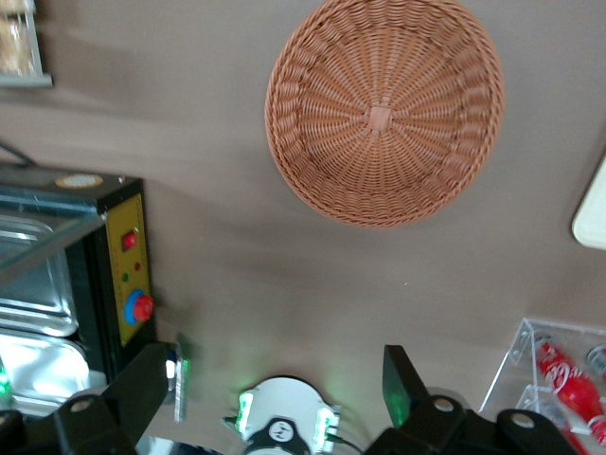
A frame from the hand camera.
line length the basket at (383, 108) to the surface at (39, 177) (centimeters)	50.8
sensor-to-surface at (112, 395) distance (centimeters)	11.3
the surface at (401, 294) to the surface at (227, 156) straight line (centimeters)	36.1
